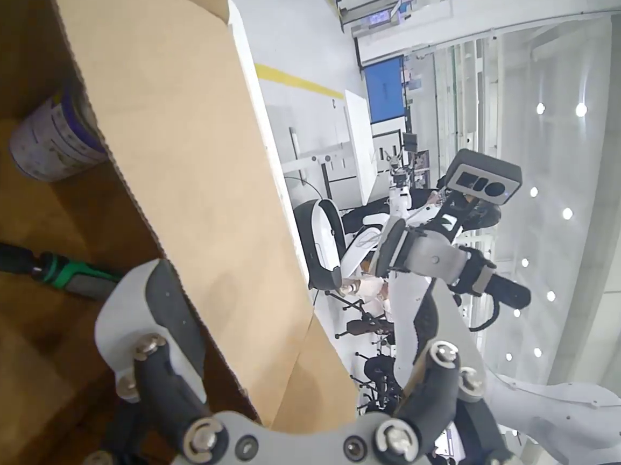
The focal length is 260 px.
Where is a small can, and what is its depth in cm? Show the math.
Position in the image: (56, 143)
Endpoints: (40, 106), (70, 175)
Span in pixels = √((70 - 40)² + (175 - 106)²) = 75 px
True span ≈ 4.4 cm
Distance = focal length · true span / span in pixels = 260 · 4.4 / 75 = 15.3 cm
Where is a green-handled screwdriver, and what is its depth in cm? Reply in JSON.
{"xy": [85, 279], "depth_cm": 18.5}
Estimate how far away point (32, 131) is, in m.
0.141
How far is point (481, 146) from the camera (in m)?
5.707
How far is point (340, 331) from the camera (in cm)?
325.0
